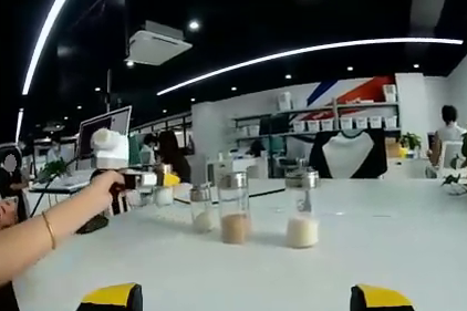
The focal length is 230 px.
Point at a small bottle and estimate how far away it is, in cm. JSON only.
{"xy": [301, 183], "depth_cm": 34.7}
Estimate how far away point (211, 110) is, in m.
6.23
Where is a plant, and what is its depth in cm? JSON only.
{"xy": [410, 140], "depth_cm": 246.9}
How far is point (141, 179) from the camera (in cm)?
40.4
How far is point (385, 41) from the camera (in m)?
2.69
